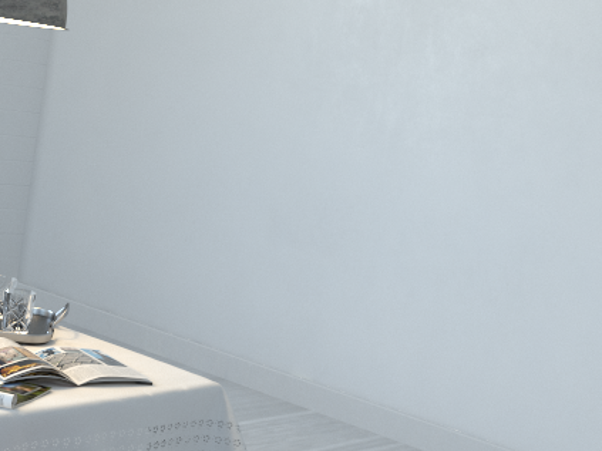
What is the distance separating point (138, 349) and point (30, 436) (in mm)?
4067

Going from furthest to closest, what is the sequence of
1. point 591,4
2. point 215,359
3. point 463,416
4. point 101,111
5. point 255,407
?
point 101,111 > point 215,359 > point 255,407 > point 463,416 > point 591,4

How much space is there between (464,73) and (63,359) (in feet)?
9.66

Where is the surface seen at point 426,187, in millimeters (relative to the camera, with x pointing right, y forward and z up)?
(569, 5814, 178)

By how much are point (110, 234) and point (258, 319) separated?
1.18m

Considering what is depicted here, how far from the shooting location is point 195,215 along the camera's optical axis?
22.0 ft

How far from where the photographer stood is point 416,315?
5.85 meters

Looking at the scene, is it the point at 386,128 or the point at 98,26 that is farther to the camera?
the point at 98,26

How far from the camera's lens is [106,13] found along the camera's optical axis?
7.17m

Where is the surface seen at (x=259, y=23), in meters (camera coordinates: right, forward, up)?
(-0.21, 6.44, 1.04)

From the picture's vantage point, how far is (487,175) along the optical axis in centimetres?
562

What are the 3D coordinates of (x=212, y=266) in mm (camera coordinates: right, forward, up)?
(-464, 6625, -215)

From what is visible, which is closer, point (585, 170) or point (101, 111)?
point (585, 170)

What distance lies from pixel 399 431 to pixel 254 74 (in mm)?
1934

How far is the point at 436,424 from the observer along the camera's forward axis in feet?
18.9

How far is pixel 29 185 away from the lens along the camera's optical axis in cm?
757

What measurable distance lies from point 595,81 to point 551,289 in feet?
2.92

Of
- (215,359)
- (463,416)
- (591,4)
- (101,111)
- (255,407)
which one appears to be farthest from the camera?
(101,111)

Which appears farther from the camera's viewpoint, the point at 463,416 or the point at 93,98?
the point at 93,98

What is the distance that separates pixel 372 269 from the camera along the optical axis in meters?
6.00

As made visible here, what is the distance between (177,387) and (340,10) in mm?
3259

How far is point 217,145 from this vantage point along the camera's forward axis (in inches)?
261

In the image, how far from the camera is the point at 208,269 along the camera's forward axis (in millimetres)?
6646
